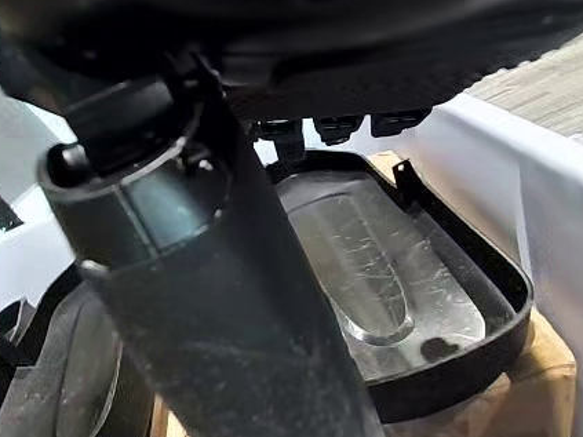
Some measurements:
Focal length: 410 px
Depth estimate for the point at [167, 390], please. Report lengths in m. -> 0.066 m
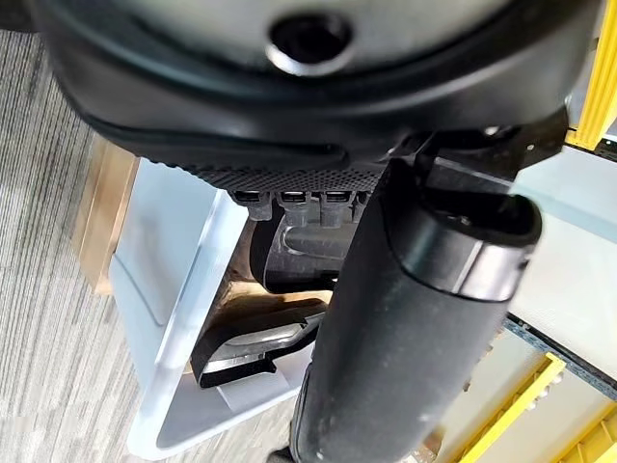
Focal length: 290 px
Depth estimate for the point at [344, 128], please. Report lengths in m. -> 0.052 m
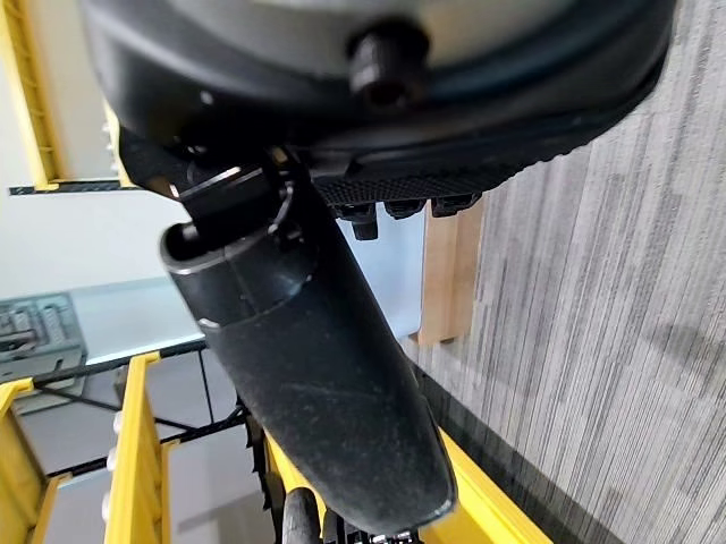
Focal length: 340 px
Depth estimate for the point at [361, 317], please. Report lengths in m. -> 0.063 m
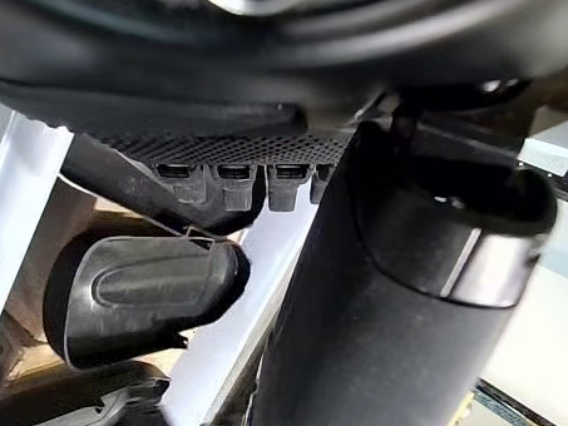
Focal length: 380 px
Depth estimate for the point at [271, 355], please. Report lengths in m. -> 0.078 m
